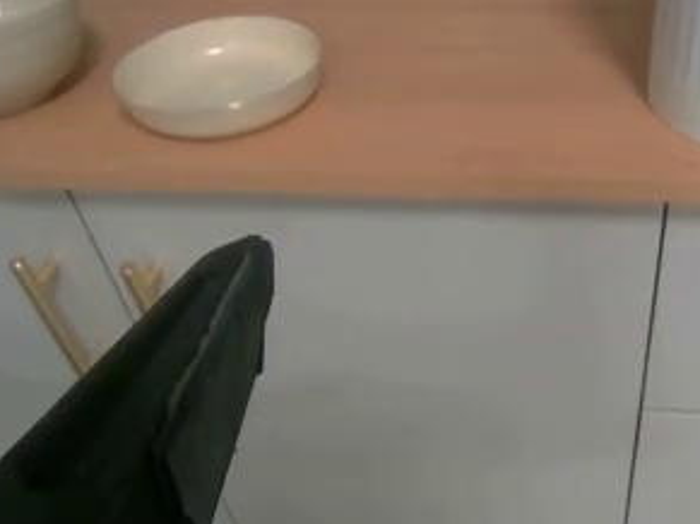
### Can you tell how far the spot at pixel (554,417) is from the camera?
22.1 in

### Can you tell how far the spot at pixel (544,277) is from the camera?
18.6 in

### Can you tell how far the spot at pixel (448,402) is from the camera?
22.7 in

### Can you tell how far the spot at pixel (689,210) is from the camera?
16.4 in

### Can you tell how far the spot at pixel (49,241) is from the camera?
21.7 in

